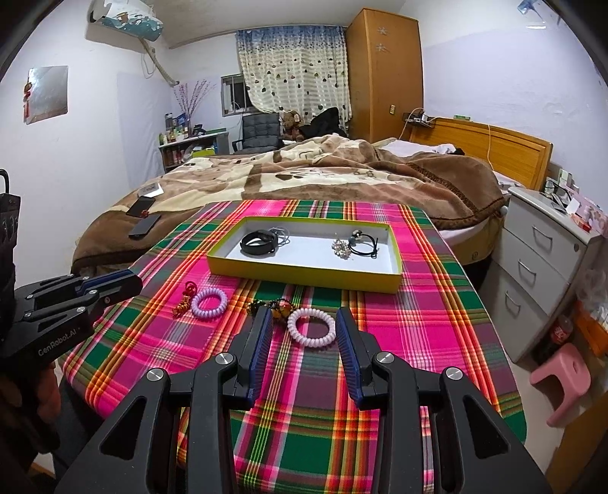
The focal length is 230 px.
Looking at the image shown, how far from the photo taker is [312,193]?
827 mm

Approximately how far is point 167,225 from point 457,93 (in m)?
2.027

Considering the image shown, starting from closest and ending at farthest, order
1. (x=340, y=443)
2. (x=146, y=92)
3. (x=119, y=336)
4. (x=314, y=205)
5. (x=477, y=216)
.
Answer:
1. (x=340, y=443)
2. (x=119, y=336)
3. (x=314, y=205)
4. (x=477, y=216)
5. (x=146, y=92)

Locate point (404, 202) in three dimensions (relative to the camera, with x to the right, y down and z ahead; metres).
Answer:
(0.342, -0.176, 0.714)

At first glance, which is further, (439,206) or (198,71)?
(198,71)

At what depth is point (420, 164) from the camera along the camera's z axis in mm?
977

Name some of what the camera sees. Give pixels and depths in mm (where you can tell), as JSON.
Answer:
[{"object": "yellow tray", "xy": [304, 276], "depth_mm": 307}, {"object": "black wristband", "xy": [258, 243], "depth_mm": 416}, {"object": "bed", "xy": [304, 179], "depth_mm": 939}, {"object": "plaid cloth", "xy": [399, 334], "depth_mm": 237}, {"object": "grey nightstand", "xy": [547, 262]}, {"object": "black cord", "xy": [365, 245]}]

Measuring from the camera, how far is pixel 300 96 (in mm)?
2285

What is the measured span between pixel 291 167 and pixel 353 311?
1.084m

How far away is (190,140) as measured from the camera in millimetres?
2193

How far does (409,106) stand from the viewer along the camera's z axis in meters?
1.695

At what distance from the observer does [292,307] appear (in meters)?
0.272

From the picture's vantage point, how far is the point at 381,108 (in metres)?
1.730

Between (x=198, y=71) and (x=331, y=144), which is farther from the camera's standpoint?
(x=198, y=71)

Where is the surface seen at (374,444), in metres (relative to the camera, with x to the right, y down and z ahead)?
(0.059, 0.154, 0.137)

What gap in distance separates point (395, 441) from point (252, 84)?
9.816 ft

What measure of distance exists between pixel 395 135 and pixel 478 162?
1.377 m

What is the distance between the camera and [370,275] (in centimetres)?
28.5
